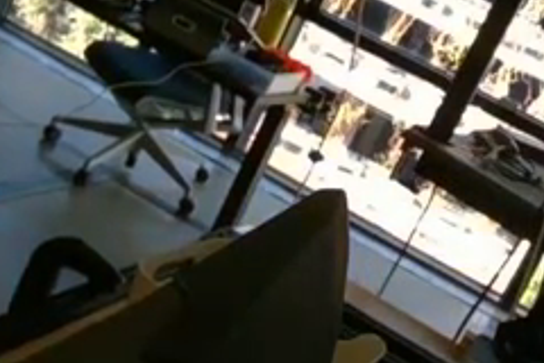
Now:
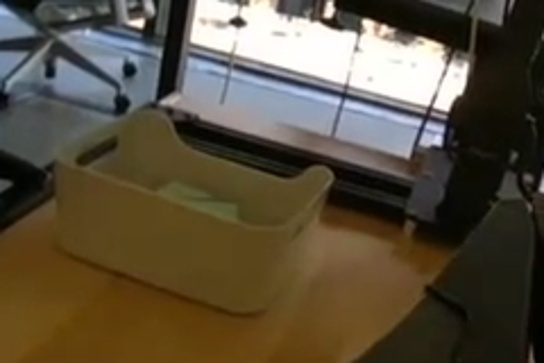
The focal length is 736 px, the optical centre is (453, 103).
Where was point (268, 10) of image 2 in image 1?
[341, 145]
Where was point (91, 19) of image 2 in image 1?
[183, 121]
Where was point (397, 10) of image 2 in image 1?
[476, 189]
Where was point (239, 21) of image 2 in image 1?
[317, 155]
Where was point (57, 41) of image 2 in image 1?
[146, 135]
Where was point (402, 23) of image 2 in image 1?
[476, 202]
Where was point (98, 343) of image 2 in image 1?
out of view
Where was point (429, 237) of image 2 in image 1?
out of view
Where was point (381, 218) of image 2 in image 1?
out of view
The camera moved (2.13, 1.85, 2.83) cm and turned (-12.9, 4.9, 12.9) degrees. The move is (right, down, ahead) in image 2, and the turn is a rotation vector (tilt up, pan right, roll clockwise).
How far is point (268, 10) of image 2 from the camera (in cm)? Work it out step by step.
Match in image 1: (341, 145)
Lens distortion: small
Corrected for the turn = (341, 145) rotated by (12.9, -4.9, -12.9) degrees = (268, 11)
Parallax in y = 11 - 10 = 1 px, too small to triangulate
Depth by eye ~ 345.1 cm
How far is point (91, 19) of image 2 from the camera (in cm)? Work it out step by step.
Match in image 1: (183, 121)
Lens distortion: small
Corrected for the turn = (183, 121) rotated by (12.9, -4.9, -12.9) degrees = (98, 23)
Parallax in x = 98 - 91 = 7 px, too small to triangulate
Depth by eye ~ 291.2 cm
